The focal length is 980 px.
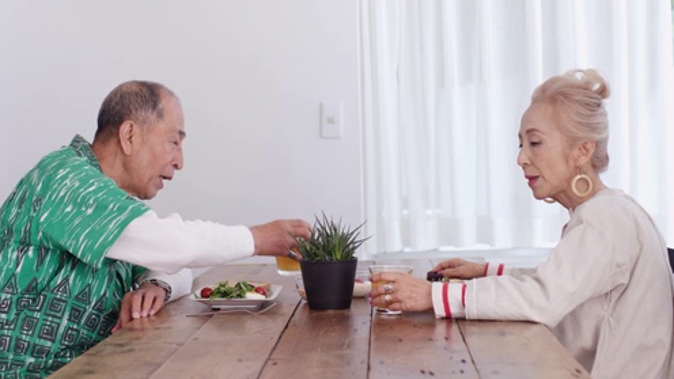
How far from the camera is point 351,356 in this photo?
1.48 m

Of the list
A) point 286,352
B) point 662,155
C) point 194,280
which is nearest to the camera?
point 286,352

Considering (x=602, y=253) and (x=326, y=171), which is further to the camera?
(x=326, y=171)

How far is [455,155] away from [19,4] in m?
1.60

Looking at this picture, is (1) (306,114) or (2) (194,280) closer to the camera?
(2) (194,280)

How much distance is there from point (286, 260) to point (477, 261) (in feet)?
1.79

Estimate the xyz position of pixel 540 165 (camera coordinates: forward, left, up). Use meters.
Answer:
(2.06, -0.43, 0.05)

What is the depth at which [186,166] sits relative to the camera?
11.1 ft

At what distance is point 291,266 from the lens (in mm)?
2220

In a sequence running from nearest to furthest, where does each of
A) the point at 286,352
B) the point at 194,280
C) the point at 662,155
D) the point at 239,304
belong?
the point at 286,352
the point at 239,304
the point at 194,280
the point at 662,155

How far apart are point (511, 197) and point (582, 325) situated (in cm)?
154

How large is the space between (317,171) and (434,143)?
42cm

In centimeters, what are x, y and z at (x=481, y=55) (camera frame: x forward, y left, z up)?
(340, -51, 47)

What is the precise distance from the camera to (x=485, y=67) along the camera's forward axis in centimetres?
339

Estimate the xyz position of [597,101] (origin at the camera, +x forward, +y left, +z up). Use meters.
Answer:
(2.04, -0.55, 0.19)

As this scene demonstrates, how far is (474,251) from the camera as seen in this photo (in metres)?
3.45

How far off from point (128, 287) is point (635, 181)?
1.91 meters

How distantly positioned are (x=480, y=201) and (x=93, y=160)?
163cm

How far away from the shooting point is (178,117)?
2.32 metres

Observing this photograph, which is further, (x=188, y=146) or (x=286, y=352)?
(x=188, y=146)

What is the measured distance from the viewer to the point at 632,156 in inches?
133

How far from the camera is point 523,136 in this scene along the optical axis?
2.09 meters

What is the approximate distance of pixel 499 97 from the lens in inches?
134
